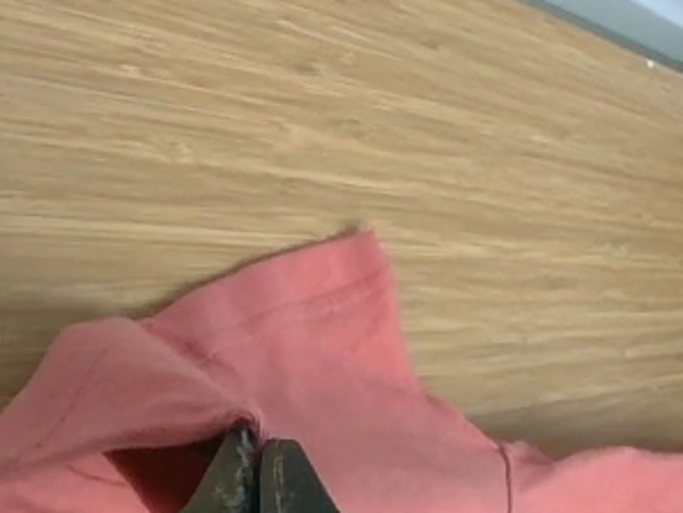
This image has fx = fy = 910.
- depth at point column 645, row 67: 0.489 metres
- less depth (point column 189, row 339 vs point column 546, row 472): point column 189, row 339
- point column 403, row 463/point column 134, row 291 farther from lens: point column 403, row 463
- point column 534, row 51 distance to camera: 0.406 metres
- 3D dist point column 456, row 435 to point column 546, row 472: 0.039 metres
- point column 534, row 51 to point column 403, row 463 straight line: 0.200 metres
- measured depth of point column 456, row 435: 0.332 metres
